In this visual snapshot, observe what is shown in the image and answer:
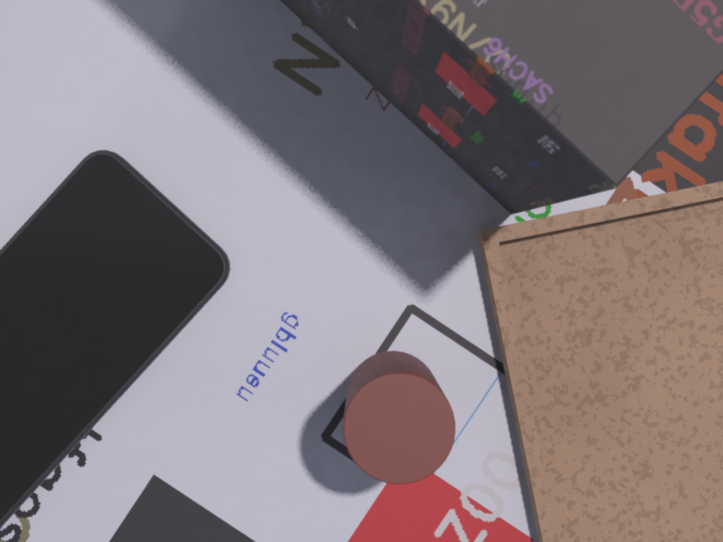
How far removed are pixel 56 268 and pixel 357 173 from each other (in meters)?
0.130

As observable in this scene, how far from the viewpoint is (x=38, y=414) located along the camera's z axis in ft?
1.602

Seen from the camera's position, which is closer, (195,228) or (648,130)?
(648,130)

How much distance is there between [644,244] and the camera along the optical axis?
19.38 inches

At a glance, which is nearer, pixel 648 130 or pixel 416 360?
pixel 648 130

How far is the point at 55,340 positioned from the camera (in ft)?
1.600

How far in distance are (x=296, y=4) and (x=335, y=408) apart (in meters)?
0.166

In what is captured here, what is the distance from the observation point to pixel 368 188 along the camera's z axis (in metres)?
0.495

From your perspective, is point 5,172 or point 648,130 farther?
point 5,172

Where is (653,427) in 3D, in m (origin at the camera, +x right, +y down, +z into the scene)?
(0.121, 0.065, 0.493)

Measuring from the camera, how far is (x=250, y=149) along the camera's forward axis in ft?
1.623

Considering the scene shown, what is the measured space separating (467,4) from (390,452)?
174 millimetres

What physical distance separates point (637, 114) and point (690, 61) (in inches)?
0.72

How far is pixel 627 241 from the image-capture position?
492 mm

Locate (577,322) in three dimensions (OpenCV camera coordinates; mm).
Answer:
(90, 22, 493)

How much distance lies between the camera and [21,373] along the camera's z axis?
19.21 inches

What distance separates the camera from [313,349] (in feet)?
1.627
